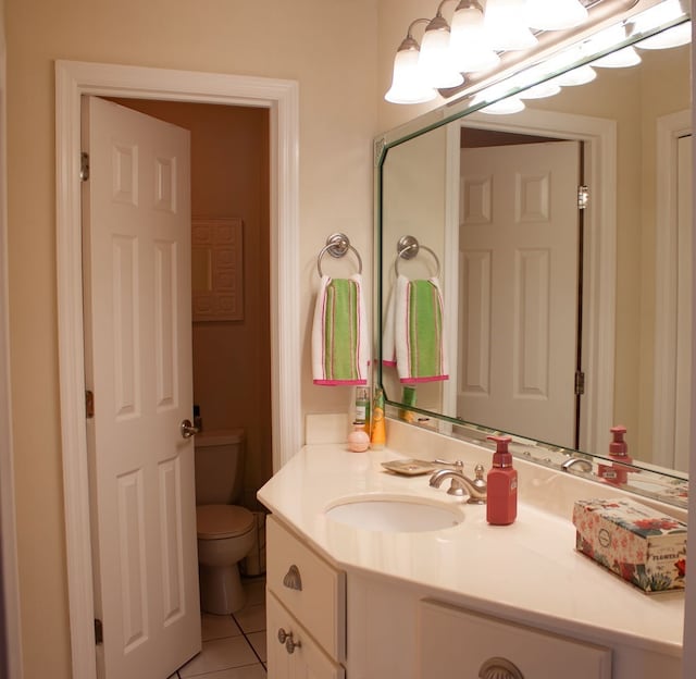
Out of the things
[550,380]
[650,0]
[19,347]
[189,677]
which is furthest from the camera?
[189,677]

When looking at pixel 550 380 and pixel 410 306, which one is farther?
pixel 410 306

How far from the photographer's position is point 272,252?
2338 millimetres

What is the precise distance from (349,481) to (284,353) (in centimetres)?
61

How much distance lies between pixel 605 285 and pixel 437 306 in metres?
0.70

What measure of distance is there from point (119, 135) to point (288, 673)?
170 centimetres

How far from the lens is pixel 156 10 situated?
218 cm

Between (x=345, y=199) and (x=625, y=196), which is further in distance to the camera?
(x=345, y=199)

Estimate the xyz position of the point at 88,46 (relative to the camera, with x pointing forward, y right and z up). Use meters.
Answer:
(2.12, -0.78, 0.89)

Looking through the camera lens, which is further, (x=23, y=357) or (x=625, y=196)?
(x=23, y=357)

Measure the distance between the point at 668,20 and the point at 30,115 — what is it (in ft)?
5.70

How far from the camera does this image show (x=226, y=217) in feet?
11.8

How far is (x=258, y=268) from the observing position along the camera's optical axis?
3.64 m

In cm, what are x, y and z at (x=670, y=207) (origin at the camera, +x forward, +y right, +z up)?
(122, 56, 23)

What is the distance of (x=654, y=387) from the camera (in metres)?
1.28

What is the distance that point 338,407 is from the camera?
238cm

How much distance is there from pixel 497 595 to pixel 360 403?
1.22m

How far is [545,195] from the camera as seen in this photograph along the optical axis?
156 centimetres

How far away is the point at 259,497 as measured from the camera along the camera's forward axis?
173 cm

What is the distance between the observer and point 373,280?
2408 millimetres

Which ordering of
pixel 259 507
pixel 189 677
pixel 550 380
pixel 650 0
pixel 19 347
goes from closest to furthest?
1. pixel 650 0
2. pixel 550 380
3. pixel 19 347
4. pixel 189 677
5. pixel 259 507

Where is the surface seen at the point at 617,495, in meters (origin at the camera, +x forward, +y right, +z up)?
(1.37, 0.52, -0.30)

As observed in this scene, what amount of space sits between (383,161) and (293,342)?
67cm
